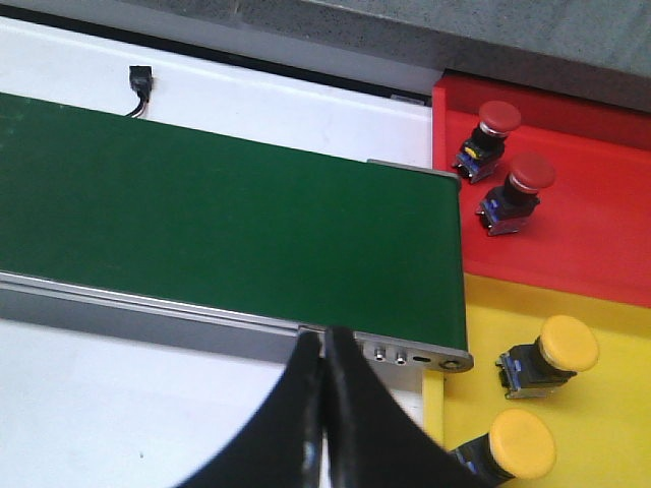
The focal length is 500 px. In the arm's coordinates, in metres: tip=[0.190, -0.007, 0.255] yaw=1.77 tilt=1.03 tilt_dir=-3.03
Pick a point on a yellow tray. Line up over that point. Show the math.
Yellow tray: pixel (597, 416)
Where the gripper would land: below the image
Gap right in the image ≈ 0.230 m
Gap up in the image ≈ 0.076 m
Image right, in the arm's axes = (cos(yaw), sin(yaw)) = (cos(1.77), sin(1.77)) = (-0.198, 0.980)
Image up, in the arm's axes = (-sin(yaw), cos(yaw)) = (-0.980, -0.198)
Move = gap right × image right + gap up × image up = 0.230 × (-0.198, 0.980) + 0.076 × (-0.980, -0.198) = (-0.120, 0.210) m
Target = tip + move = (0.190, -0.007) + (-0.120, 0.210) = (0.070, 0.203) m
Length of the move = √((-0.120)² + 0.210²) = 0.242 m
Lined up already (within 0.02 m)? 0.242 ≥ 0.02, so no
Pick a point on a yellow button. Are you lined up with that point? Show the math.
Yellow button: pixel (523, 449)
Where the gripper would land: below the image
Gap right in the image ≈ 0.128 m
Gap up in the image ≈ 0.031 m
Image right, in the arm's axes = (cos(yaw), sin(yaw)) = (cos(1.77), sin(1.77)) = (-0.198, 0.980)
Image up, in the arm's axes = (-sin(yaw), cos(yaw)) = (-0.980, -0.198)
Move = gap right × image right + gap up × image up = 0.128 × (-0.198, 0.980) + 0.031 × (-0.980, -0.198) = (-0.056, 0.119) m
Target = tip + move = (0.190, -0.007) + (-0.056, 0.119) = (0.134, 0.112) m
Length of the move = √((-0.056)² + 0.119²) = 0.132 m
Lined up (within 0.02 m)? 0.132 ≥ 0.02, so no
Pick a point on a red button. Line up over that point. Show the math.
Red button: pixel (500, 116)
Where the gripper would land: below the image
Gap right in the image ≈ 0.176 m
Gap up in the image ≈ 0.307 m
Image right, in the arm's axes = (cos(yaw), sin(yaw)) = (cos(1.77), sin(1.77)) = (-0.198, 0.980)
Image up, in the arm's axes = (-sin(yaw), cos(yaw)) = (-0.980, -0.198)
Move = gap right × image right + gap up × image up = 0.176 × (-0.198, 0.980) + 0.307 × (-0.980, -0.198) = (-0.336, 0.112) m
Target = tip + move = (0.190, -0.007) + (-0.336, 0.112) = (-0.146, 0.105) m
Length of the move = √((-0.336)² + 0.112²) = 0.354 m
Lined up already (within 0.02 m)? 0.354 ≥ 0.02, so no
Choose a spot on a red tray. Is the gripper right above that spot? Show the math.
Red tray: pixel (584, 244)
Where the gripper would land: below the image
Gap right in the image ≈ 0.269 m
Gap up in the image ≈ 0.232 m
Image right, in the arm's axes = (cos(yaw), sin(yaw)) = (cos(1.77), sin(1.77)) = (-0.198, 0.980)
Image up, in the arm's axes = (-sin(yaw), cos(yaw)) = (-0.980, -0.198)
Move = gap right × image right + gap up × image up = 0.269 × (-0.198, 0.980) + 0.232 × (-0.980, -0.198) = (-0.281, 0.218) m
Target = tip + move = (0.190, -0.007) + (-0.281, 0.218) = (-0.091, 0.211) m
Length of the move = √((-0.281)² + 0.218²) = 0.356 m
Lined up (within 0.02 m)? 0.356 ≥ 0.02, so no
